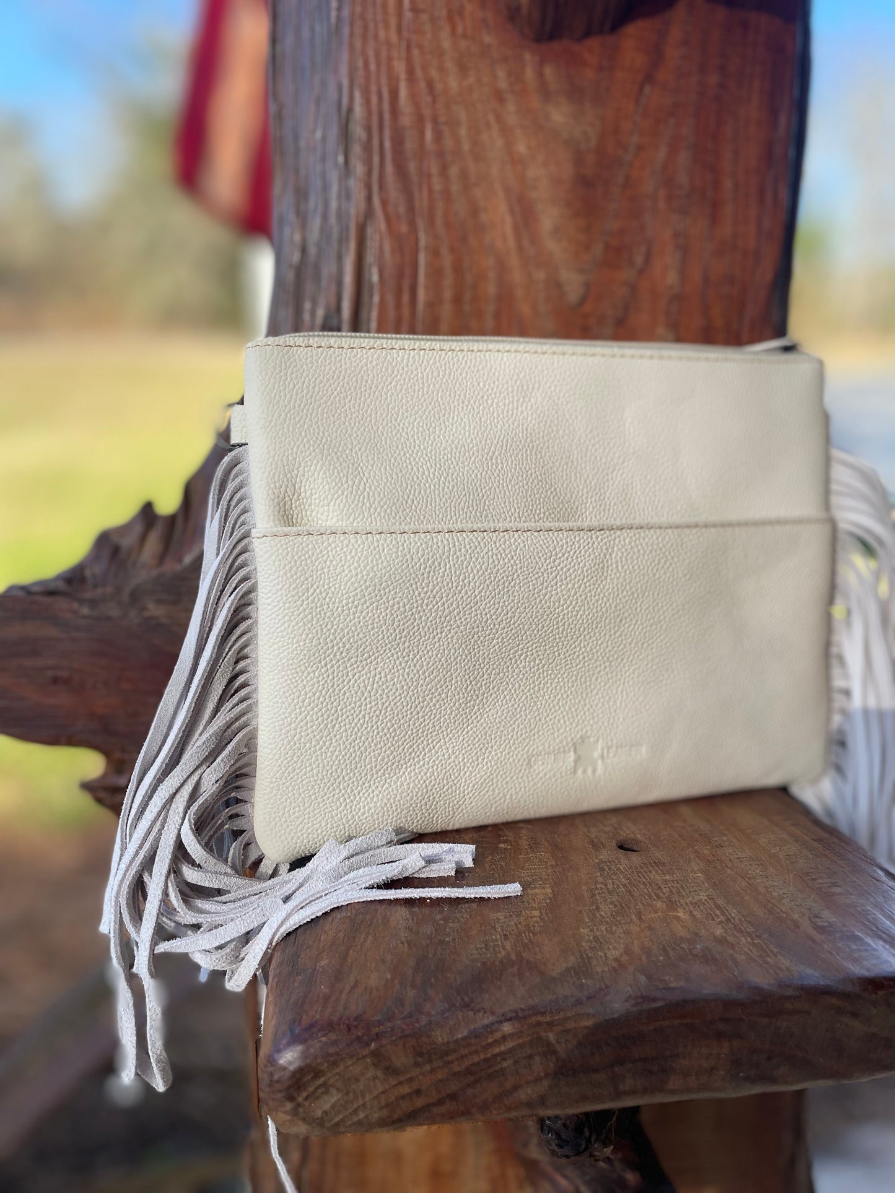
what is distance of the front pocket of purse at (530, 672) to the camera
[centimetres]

55.1 cm

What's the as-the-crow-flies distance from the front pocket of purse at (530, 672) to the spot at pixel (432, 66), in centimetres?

26.9 cm

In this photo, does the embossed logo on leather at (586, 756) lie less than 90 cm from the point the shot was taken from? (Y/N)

Y

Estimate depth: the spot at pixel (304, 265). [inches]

24.2 in

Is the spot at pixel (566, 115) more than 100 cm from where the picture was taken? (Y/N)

N

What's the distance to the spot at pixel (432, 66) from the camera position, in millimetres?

582 mm

